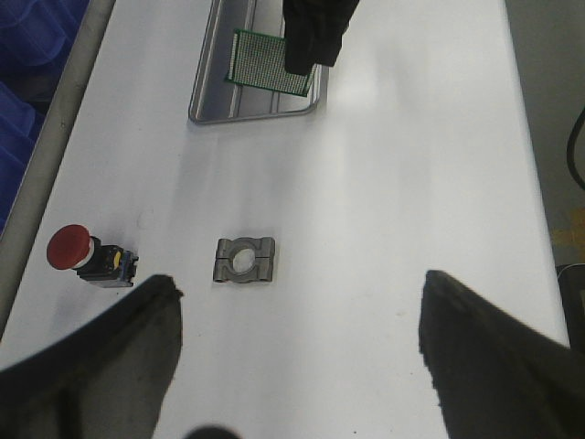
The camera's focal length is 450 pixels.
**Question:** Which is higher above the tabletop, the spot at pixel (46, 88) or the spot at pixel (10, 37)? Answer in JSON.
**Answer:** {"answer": "spot at pixel (10, 37)"}

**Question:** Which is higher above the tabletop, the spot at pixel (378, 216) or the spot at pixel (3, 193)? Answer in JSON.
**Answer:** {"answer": "spot at pixel (3, 193)"}

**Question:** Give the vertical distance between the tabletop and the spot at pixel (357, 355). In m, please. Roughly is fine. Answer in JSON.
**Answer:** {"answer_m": 0.00}

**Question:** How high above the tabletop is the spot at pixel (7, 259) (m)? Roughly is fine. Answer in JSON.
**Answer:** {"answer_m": 0.02}

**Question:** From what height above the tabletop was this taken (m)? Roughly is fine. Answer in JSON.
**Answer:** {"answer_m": 0.36}

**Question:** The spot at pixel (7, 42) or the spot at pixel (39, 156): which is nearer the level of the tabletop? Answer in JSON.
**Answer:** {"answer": "spot at pixel (39, 156)"}

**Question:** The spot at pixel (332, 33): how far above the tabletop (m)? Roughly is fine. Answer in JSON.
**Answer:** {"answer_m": 0.12}

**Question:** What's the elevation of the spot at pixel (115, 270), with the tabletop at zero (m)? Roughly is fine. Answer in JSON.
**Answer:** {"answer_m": 0.03}

